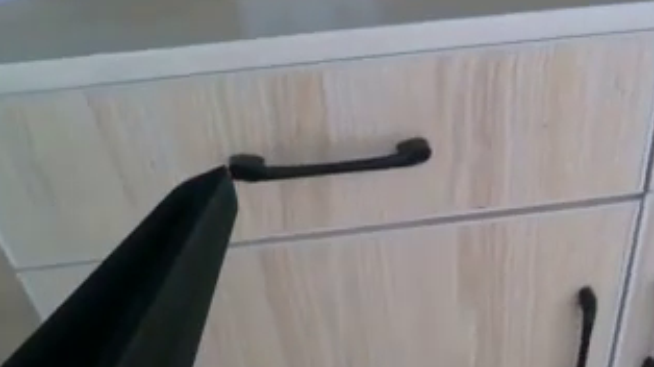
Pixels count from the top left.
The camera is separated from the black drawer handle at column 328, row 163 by 44.3cm.
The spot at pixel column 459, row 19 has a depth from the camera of 40.3cm.
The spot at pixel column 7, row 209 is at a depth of 48.0cm.
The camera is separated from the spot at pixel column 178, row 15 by 44.9cm.
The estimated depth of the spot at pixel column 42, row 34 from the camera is 44.7cm.
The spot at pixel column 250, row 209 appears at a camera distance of 48.6cm.
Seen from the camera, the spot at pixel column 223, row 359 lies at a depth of 57.6cm.
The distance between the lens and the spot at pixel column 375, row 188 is 47.6cm.
